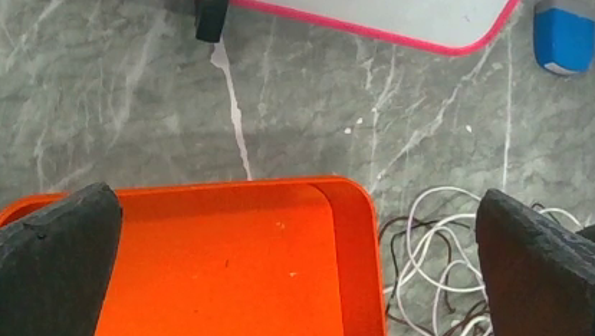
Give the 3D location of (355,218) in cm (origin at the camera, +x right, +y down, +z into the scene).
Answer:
(3.3, 2.8, 34.8)

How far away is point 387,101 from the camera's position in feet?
1.32

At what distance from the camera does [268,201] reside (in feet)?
1.19

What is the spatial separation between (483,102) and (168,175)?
22.5 centimetres

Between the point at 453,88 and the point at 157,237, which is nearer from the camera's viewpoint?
the point at 157,237

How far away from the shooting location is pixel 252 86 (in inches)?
14.54

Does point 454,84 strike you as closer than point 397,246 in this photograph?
No

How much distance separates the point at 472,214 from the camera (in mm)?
417

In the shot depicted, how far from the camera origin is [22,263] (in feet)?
0.34

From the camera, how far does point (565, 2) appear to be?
43.9 cm

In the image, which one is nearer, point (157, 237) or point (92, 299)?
point (92, 299)

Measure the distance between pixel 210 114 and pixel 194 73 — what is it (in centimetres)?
2.5

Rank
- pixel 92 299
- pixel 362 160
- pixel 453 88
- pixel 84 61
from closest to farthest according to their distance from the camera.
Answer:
pixel 92 299, pixel 84 61, pixel 362 160, pixel 453 88

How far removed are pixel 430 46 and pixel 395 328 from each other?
17.6 centimetres

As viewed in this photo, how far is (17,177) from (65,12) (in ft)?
0.30

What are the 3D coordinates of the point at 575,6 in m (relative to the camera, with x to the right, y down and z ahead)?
(0.206, -0.119, 0.443)

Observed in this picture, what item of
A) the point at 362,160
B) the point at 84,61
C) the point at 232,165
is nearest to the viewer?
the point at 84,61

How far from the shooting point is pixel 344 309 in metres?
0.37

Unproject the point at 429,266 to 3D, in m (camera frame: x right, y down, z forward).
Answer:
(0.085, 0.063, 0.404)

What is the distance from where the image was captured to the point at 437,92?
0.42 meters

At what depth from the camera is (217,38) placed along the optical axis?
0.33m

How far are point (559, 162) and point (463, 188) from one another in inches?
3.57

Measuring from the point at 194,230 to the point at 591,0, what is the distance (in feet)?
1.19
